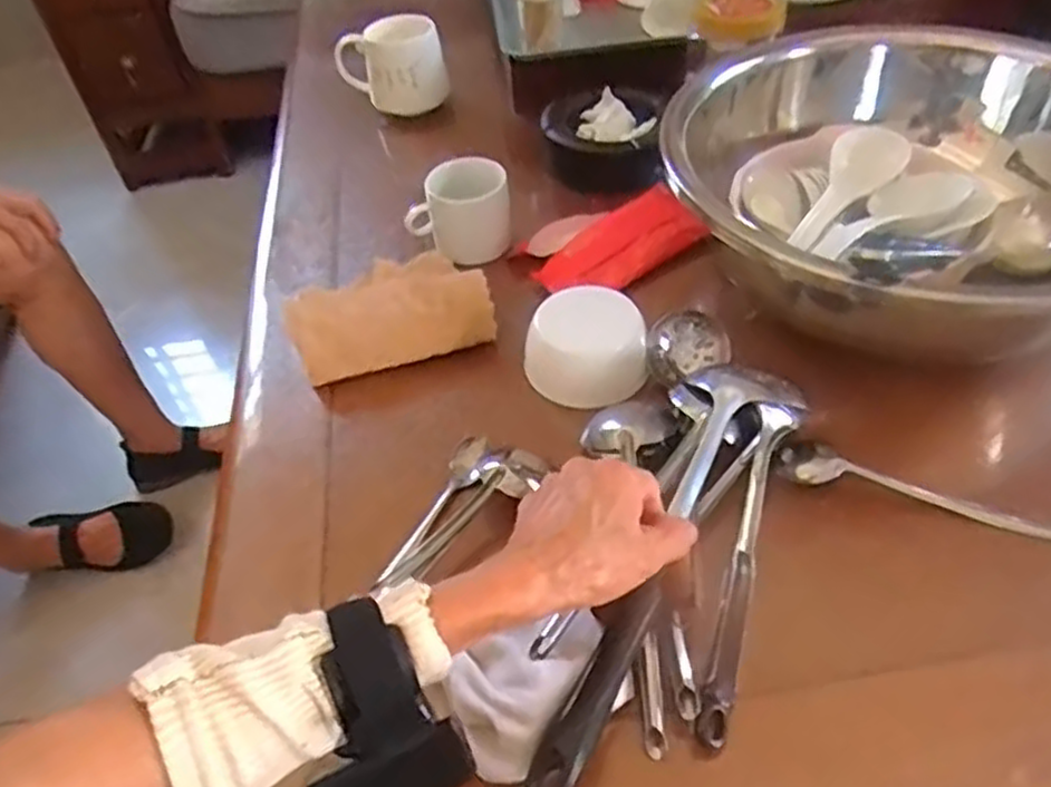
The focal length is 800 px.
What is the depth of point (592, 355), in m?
0.56
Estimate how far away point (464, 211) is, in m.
0.67
